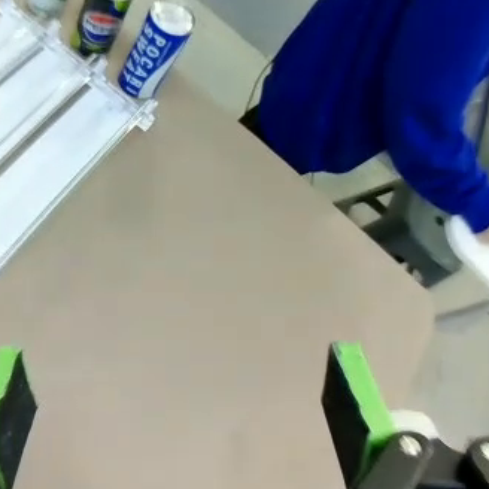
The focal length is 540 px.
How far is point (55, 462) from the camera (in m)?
0.466
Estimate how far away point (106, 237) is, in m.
0.574
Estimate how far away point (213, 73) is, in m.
1.908
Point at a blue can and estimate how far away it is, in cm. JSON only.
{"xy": [167, 27], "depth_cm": 54.8}
